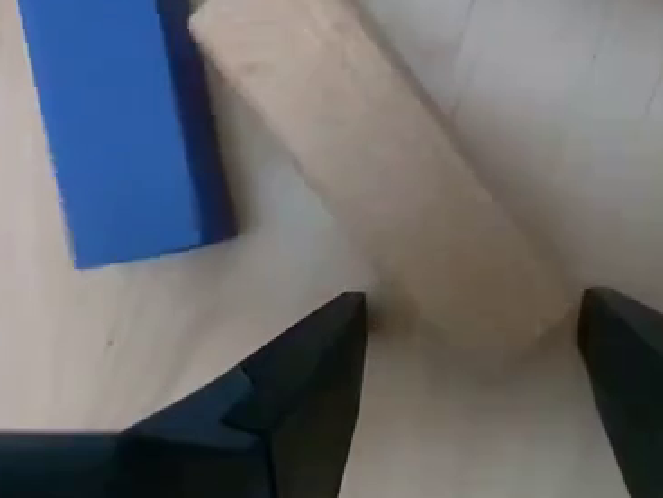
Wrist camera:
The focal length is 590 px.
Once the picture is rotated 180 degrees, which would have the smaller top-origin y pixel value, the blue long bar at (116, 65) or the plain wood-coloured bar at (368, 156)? the plain wood-coloured bar
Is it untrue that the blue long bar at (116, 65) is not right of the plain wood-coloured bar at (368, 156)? no
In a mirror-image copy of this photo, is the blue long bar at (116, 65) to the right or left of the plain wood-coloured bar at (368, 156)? right
